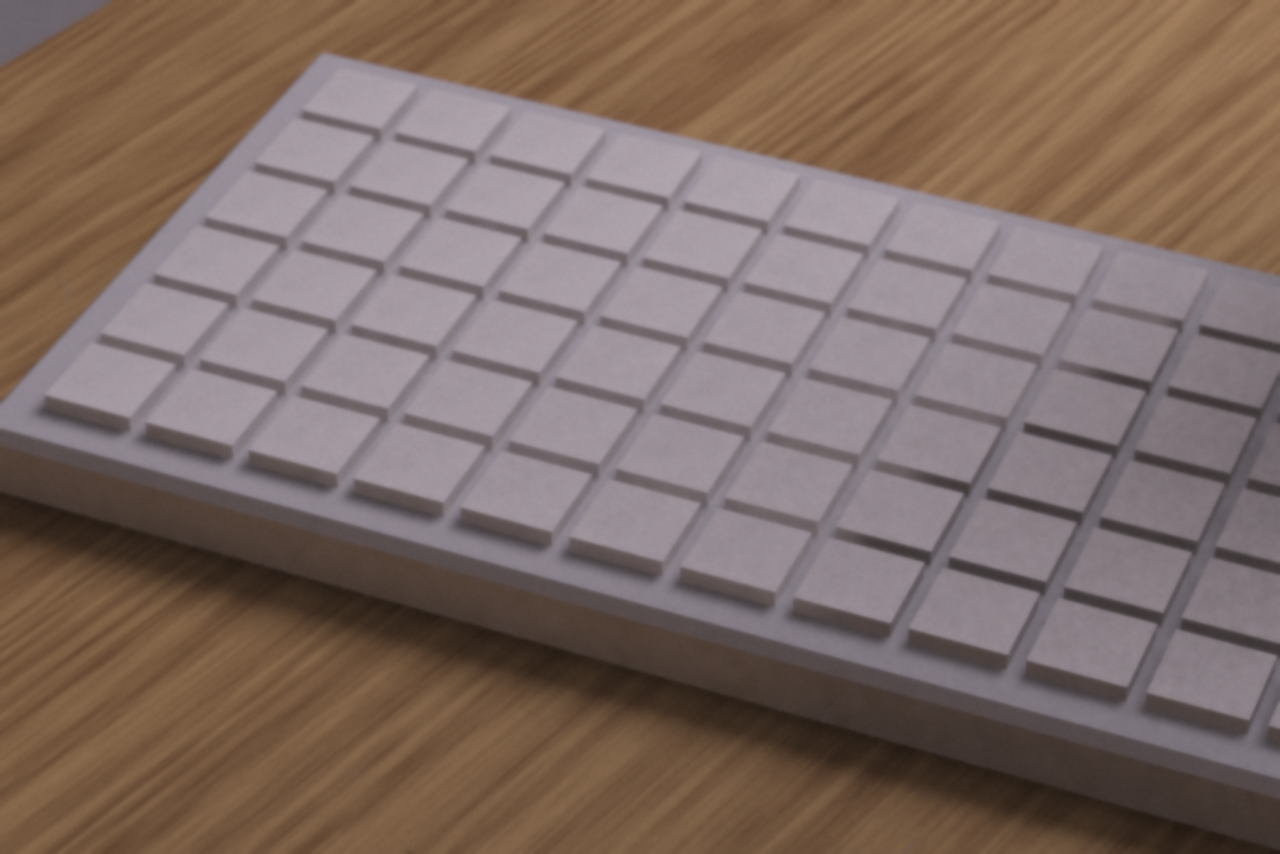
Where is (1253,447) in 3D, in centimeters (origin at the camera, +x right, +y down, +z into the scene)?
(10.1, 0.3, 63.2)

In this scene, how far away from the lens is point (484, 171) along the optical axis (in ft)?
2.26

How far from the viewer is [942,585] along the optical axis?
59.8cm

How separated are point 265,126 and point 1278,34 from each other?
8.06 inches

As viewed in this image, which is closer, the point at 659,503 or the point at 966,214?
the point at 659,503

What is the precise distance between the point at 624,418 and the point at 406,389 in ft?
0.12

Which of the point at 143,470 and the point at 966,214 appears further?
the point at 966,214

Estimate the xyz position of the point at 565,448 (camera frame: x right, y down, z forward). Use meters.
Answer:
(-0.012, 0.004, 0.626)

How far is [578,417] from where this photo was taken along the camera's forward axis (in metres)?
0.63

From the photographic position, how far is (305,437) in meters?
0.63

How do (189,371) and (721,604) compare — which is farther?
(189,371)

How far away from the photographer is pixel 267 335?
650mm

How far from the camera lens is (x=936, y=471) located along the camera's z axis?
2.038 feet

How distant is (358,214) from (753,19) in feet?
0.40

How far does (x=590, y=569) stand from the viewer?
60.6 cm

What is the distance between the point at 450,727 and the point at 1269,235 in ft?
0.65

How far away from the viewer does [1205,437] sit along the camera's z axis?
62.9cm

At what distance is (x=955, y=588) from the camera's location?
1.961 feet

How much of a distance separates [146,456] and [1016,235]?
15.9 centimetres

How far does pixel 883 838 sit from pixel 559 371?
0.11 m

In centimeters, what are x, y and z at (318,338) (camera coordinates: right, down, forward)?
(-5.4, -1.5, 64.9)
